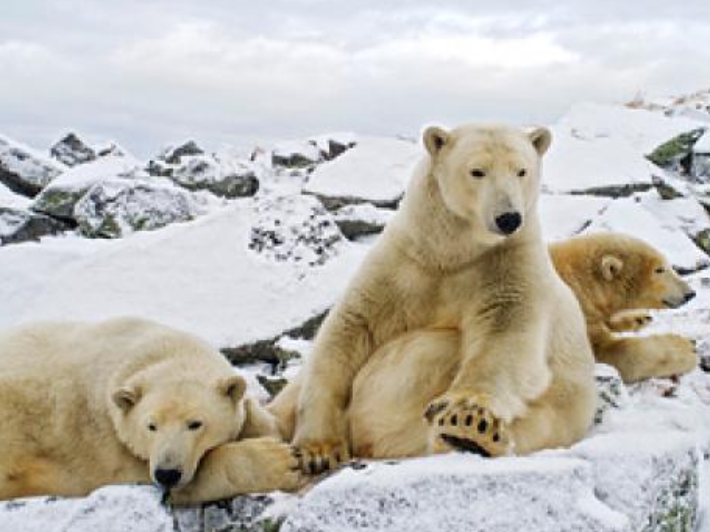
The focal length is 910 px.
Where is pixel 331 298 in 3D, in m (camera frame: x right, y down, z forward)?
(-0.18, 0.25, 6.97)

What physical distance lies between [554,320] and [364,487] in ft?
4.58

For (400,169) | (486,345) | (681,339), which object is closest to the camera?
(486,345)

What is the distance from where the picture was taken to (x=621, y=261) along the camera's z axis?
5.88m

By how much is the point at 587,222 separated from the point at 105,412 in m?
6.12

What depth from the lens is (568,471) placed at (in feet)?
10.2

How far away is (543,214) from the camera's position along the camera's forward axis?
372 inches

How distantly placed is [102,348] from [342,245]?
3614 mm

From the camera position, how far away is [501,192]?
3841 mm

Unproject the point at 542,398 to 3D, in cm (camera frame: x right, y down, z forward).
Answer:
(80, 57, 386)

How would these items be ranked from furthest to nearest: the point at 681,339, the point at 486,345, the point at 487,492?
the point at 681,339
the point at 486,345
the point at 487,492

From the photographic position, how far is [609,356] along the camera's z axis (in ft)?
17.0

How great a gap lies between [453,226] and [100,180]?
7650mm

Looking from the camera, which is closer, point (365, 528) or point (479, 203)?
point (365, 528)

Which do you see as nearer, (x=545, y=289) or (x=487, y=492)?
(x=487, y=492)

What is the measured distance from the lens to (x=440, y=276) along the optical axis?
4.08 meters

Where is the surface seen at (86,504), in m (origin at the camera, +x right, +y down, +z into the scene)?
(-1.02, 0.91, 3.46)

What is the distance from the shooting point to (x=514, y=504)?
3.01 metres

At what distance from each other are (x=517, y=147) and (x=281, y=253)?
12.5ft

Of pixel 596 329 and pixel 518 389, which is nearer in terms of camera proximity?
pixel 518 389

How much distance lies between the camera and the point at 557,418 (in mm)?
3860

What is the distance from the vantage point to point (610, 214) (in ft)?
29.2

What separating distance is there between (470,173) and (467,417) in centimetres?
116
